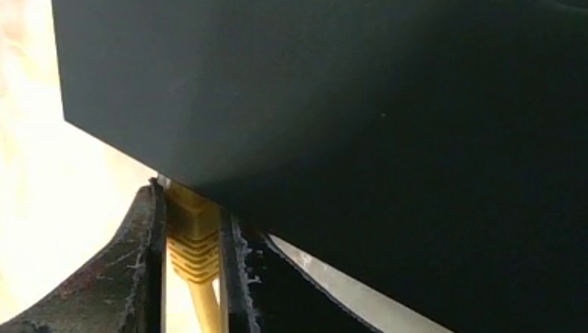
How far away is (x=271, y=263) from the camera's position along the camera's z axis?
3.95 inches

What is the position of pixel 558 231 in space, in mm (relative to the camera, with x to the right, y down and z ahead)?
(29, 7, 77)

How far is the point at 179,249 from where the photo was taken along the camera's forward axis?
132mm

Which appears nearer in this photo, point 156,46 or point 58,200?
point 156,46

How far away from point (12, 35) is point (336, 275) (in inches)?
5.65

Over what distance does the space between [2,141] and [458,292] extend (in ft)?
0.644

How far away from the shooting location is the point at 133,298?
0.278ft

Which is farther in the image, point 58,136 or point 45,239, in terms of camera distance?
point 45,239

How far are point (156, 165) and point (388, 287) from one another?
0.167 feet

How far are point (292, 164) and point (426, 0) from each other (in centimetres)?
3.4

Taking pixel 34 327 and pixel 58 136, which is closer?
pixel 34 327

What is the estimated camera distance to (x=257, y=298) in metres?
0.087

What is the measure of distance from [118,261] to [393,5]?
0.177 ft

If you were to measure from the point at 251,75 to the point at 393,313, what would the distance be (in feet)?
0.150

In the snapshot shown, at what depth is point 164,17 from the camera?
0.107m

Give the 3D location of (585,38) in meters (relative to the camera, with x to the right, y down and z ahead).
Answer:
(0.028, -0.013, 0.067)

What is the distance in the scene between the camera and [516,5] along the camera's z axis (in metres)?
0.070

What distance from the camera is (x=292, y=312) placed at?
83mm

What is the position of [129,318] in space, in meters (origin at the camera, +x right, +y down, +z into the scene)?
(-0.019, 0.018, 0.077)

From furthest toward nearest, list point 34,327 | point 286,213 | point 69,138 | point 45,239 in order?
point 45,239, point 69,138, point 286,213, point 34,327

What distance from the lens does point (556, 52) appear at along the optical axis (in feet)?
0.228

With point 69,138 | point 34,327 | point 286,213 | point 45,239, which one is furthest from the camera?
point 45,239

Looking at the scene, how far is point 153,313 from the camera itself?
0.080m
